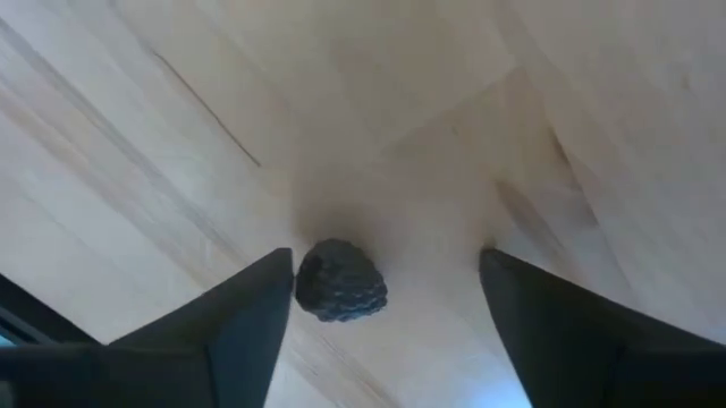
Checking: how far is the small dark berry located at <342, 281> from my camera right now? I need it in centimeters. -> I'd say 9.6 centimeters.
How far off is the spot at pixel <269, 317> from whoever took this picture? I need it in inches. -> Somewhere near 3.3 inches.
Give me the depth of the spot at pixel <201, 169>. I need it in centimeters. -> I'd estimate 10.1 centimeters.
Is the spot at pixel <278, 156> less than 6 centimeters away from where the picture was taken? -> nope
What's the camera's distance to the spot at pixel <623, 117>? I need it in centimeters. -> That's 8.2 centimeters.
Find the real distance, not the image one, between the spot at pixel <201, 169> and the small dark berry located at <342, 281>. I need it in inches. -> Looks like 1.9 inches.
